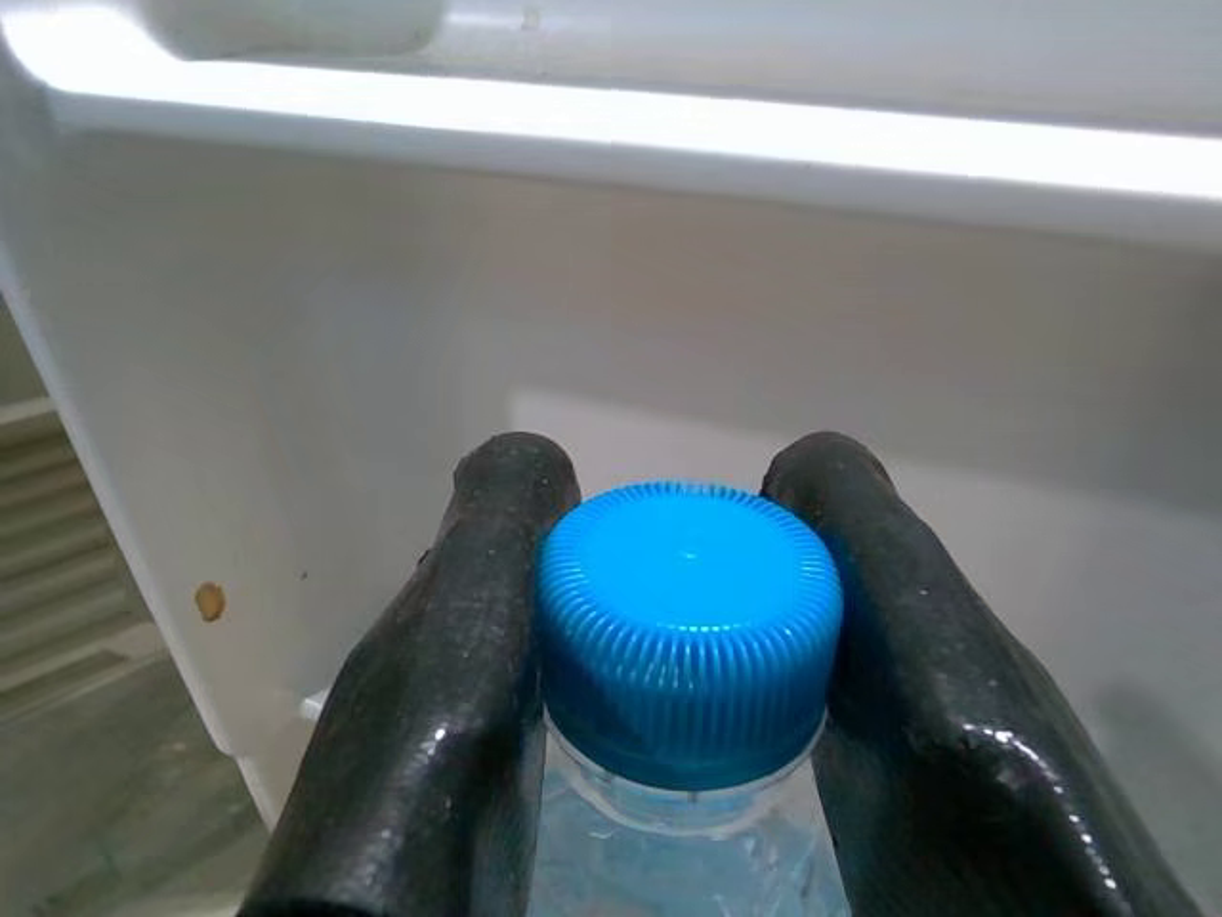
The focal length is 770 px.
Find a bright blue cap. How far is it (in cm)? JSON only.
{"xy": [690, 597], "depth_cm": 6.6}
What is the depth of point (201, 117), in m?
0.154
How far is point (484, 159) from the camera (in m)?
0.138
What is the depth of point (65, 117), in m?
0.155
